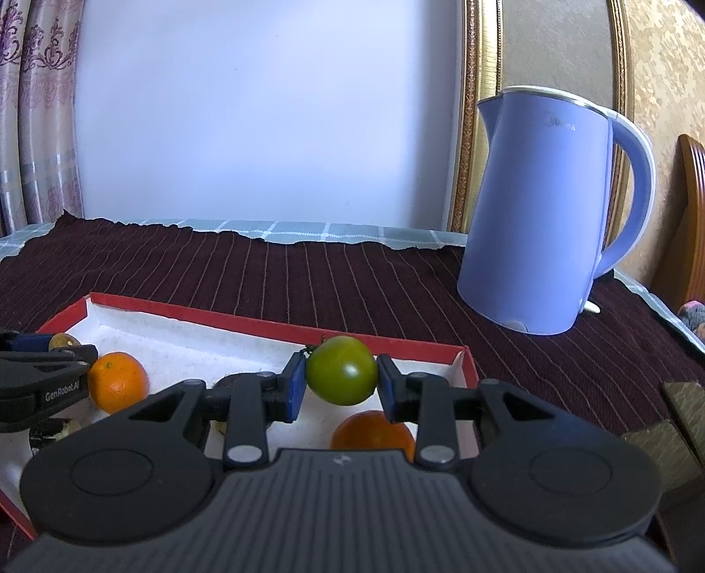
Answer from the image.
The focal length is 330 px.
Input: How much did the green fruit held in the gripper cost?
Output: I can't tell its price from the photo.
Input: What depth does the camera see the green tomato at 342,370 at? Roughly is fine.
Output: ~13 centimetres
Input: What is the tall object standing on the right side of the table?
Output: A lavender-blue electric kettle
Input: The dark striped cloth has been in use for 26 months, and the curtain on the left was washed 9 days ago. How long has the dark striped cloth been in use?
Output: The dark striped cloth has been in use for 26 months.
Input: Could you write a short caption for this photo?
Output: A gripper holds a round green fruit above a red-rimmed white box on a table with a dark striped cloth.
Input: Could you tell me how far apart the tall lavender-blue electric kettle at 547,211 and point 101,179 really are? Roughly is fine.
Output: ~120 centimetres
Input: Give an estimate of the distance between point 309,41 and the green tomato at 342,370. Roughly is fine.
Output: ~77 centimetres
